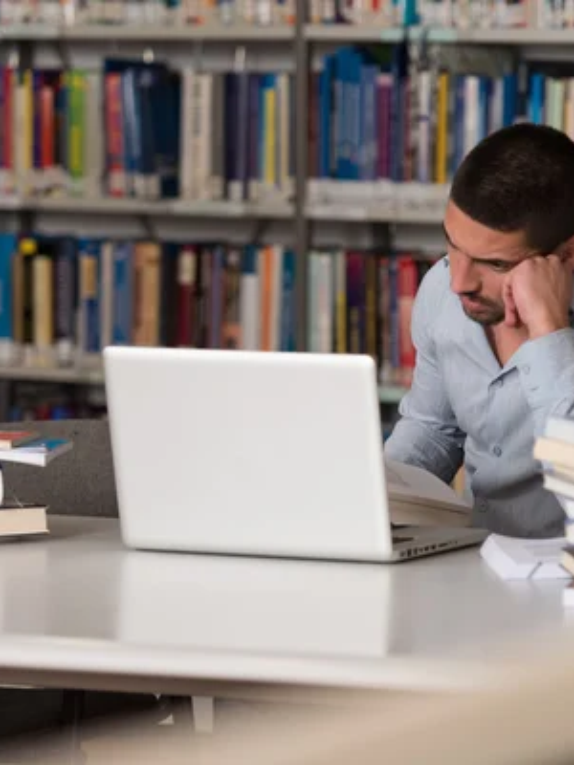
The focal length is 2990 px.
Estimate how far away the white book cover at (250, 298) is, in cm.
502.5
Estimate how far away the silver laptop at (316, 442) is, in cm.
298.7
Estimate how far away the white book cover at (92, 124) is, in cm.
513.5
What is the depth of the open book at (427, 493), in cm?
318.3
